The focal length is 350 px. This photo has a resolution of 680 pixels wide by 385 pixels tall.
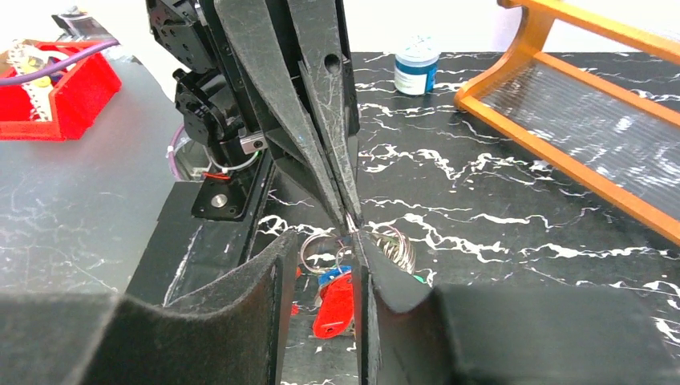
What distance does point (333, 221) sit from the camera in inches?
6.65

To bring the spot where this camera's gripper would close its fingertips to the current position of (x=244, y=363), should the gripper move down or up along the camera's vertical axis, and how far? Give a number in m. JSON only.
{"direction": "down", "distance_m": 0.018}

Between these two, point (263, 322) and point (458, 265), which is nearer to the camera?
point (263, 322)

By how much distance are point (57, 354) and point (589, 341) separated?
0.047 metres

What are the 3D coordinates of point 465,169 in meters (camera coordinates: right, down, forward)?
(0.160, -0.034, 0.446)

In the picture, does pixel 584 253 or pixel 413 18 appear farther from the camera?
pixel 413 18

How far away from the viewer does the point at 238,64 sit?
16.5 centimetres

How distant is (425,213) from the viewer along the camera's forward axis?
0.411 meters

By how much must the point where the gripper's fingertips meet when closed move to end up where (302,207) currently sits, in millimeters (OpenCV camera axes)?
(-39, -4, 281)

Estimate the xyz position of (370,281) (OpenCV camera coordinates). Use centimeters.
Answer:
(0.8, 2.3, 9.1)

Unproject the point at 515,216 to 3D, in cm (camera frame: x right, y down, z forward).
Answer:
(20.2, 2.3, 40.0)

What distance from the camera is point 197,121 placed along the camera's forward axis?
14.56 inches

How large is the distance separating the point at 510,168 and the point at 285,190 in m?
0.289

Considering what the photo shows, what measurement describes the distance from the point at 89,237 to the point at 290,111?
402 mm

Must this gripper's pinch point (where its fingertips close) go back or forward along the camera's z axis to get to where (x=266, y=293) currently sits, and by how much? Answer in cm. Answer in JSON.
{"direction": "back", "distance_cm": 5.6}

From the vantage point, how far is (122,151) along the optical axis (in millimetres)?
520

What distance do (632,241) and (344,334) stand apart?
323 millimetres

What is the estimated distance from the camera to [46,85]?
1.814 feet

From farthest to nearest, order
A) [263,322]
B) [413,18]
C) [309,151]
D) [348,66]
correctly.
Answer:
[413,18]
[348,66]
[309,151]
[263,322]

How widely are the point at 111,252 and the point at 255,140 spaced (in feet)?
1.027

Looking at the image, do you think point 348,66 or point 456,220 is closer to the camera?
point 348,66

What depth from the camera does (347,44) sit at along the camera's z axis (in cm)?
19.5

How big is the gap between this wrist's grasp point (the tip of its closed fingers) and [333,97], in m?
0.067

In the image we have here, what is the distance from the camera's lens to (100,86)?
1.885 feet

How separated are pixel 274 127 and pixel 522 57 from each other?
0.474m

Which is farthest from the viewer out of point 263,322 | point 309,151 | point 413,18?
point 413,18

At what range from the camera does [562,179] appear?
0.425 metres
